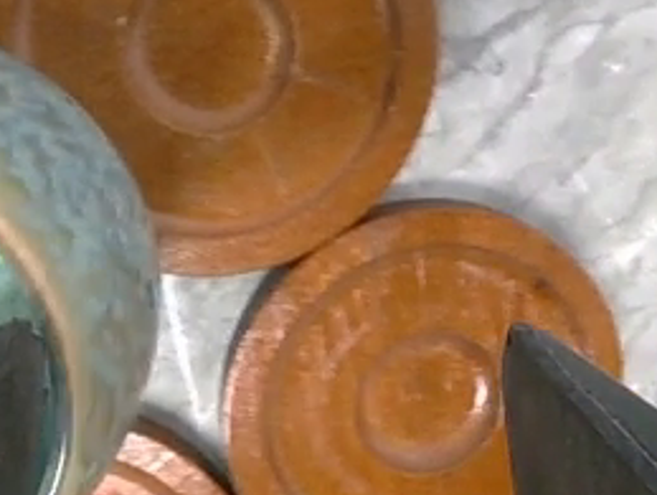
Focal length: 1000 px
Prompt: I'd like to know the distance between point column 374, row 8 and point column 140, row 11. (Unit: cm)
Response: 5.5cm

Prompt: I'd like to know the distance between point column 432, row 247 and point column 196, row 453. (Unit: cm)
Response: 8.2cm

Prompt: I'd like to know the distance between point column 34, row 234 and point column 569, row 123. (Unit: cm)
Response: 16.2cm

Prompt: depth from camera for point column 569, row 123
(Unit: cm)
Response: 26.4cm

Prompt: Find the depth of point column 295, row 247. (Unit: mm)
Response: 246mm

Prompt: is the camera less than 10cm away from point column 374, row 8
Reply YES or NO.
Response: NO

